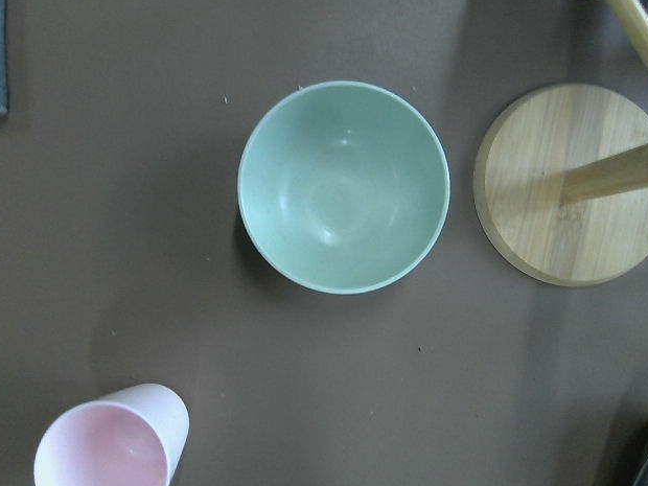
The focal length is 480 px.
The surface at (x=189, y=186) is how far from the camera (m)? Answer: Approx. 0.361 metres
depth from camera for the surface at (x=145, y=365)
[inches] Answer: Approx. 14.1 inches
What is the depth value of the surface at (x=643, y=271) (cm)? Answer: Approx. 36.4 centimetres
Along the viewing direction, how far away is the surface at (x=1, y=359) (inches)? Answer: Approx. 14.0 inches
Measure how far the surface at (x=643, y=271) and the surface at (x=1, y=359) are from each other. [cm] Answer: Approx. 48.3 centimetres
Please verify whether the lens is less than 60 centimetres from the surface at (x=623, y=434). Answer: Yes
